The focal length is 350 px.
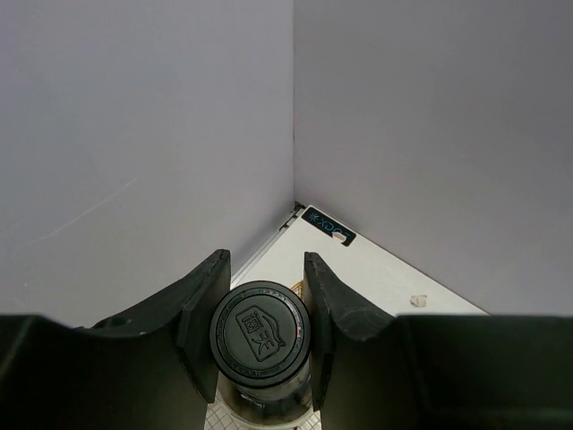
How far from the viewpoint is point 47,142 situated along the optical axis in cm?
27.9

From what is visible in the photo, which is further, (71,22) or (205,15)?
(205,15)

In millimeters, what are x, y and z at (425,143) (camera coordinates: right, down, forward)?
(182, -93, 437)

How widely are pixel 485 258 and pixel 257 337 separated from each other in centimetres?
50.3

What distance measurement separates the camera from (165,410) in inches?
2.83

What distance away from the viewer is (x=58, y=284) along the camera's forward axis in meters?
0.362

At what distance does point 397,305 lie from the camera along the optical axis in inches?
23.55

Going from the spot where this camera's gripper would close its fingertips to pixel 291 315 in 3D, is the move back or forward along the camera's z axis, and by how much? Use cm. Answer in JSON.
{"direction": "back", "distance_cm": 4.5}

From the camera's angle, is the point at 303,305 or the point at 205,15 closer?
the point at 303,305

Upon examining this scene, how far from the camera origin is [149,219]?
0.423m

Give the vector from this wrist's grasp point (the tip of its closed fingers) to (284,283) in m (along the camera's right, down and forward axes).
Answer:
(0.013, 0.100, 0.481)

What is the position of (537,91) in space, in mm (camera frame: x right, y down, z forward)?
(235, -116, 317)

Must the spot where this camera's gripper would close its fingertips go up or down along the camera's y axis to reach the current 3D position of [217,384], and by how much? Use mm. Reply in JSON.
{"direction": "down", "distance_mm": 40}

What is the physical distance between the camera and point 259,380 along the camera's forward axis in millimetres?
97

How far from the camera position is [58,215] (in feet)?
1.057

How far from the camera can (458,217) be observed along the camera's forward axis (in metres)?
0.482

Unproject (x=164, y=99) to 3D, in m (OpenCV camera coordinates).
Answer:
(-0.115, -0.118, 0.349)

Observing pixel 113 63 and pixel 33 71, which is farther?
pixel 113 63

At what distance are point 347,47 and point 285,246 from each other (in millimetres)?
369

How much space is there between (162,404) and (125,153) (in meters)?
0.321

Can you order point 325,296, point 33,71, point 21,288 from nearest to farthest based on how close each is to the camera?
point 325,296 < point 33,71 < point 21,288

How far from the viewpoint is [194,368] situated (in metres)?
0.090

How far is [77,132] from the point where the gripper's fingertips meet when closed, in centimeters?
23.9

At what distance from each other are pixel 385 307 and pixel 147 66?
50.2 cm

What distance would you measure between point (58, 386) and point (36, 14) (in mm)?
280

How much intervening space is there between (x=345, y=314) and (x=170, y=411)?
4.3 centimetres

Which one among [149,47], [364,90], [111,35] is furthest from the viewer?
[364,90]
